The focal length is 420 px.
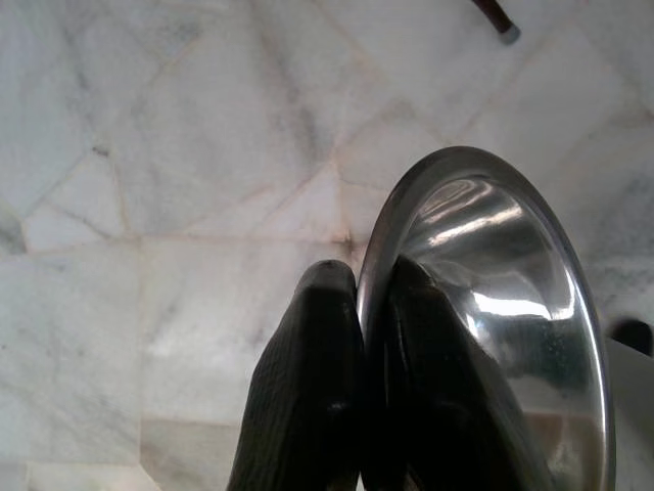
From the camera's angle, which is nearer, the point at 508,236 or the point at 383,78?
the point at 508,236

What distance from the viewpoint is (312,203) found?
2.298ft

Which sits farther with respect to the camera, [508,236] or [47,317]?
[47,317]

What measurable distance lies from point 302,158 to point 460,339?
659 millimetres

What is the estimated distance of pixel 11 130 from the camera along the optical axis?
0.792 m

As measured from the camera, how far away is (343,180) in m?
0.694

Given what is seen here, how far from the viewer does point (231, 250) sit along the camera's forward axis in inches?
28.24

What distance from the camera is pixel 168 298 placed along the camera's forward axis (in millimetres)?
731

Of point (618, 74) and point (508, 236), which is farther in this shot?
point (618, 74)

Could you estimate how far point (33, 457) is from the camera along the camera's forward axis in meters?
0.769

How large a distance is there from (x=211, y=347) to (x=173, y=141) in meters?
0.368

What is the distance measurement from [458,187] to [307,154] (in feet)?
1.943

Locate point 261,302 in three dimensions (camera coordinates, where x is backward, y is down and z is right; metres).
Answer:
(-0.713, 0.098, -0.116)

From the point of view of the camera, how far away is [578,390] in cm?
14.9

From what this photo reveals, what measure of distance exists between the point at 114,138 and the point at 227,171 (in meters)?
0.224

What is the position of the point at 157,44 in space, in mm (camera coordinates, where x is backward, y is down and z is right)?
(-736, -361, -306)

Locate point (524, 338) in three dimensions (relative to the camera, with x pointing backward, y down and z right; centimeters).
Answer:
(-15.7, 3.5, 7.5)

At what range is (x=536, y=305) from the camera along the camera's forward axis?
6.15 inches

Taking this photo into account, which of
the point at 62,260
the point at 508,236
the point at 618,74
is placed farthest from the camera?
the point at 62,260

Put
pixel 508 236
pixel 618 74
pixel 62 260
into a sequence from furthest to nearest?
pixel 62 260, pixel 618 74, pixel 508 236

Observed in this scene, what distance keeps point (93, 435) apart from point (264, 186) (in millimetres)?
551

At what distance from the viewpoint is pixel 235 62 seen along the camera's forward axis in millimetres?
714

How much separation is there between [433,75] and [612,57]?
277mm
